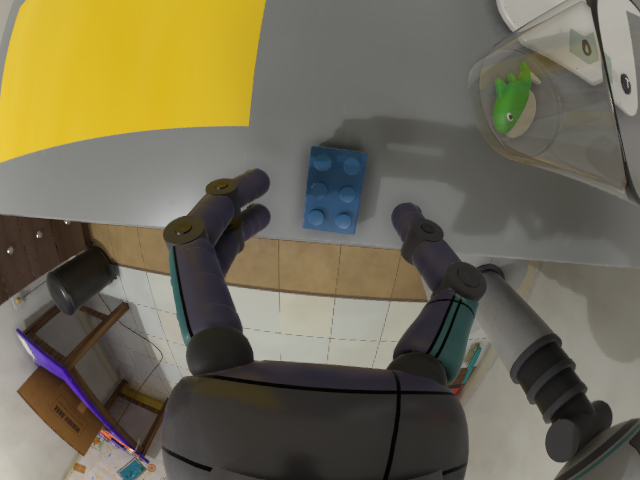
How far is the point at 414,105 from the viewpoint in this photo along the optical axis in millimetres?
112

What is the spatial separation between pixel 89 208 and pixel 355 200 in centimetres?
20.4

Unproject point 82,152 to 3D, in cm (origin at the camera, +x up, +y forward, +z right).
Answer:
(6.8, 12.7, -18.5)

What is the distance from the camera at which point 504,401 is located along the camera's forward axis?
0.85 meters

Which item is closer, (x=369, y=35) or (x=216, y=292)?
(x=216, y=292)

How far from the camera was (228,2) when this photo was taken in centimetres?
9.2

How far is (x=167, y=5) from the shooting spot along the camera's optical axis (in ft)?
0.29

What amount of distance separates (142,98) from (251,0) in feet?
0.29

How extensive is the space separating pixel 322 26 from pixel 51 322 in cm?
208.4

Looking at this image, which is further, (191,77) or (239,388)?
(191,77)

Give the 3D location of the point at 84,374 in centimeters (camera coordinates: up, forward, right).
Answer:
(-104.2, 115.3, -182.4)

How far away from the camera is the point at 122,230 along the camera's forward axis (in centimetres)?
100.4

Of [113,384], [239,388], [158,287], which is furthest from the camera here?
[113,384]

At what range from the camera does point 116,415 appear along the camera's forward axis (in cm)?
127.9

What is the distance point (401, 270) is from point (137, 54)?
1.02 meters

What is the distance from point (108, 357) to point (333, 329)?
1.99m

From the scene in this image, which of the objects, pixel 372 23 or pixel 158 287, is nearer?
pixel 372 23

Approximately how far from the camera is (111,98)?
0.370 feet

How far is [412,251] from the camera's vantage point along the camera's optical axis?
0.08m

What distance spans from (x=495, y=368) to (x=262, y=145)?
1.52m

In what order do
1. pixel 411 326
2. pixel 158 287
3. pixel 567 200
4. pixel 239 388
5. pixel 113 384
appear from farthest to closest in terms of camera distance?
pixel 113 384 > pixel 158 287 > pixel 567 200 > pixel 411 326 > pixel 239 388

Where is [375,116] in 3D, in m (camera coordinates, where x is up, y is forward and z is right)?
(0.062, 0.116, 0.028)

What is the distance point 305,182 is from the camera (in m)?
0.13
